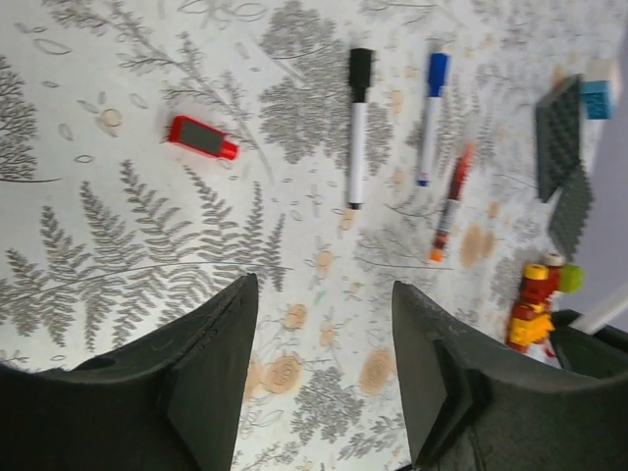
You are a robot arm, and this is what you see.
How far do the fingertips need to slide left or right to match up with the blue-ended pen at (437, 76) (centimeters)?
8.3 cm to the right
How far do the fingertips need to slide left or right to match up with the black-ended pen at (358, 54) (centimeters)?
1.8 cm to the right
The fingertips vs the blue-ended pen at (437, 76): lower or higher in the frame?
lower
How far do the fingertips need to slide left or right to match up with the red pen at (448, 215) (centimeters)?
10.8 cm to the right
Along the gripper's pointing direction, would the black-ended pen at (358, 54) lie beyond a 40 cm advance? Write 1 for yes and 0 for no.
0
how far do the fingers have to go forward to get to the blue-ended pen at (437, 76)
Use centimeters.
23.0 cm
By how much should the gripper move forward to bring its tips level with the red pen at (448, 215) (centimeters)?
18.6 cm
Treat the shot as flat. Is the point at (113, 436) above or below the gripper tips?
below
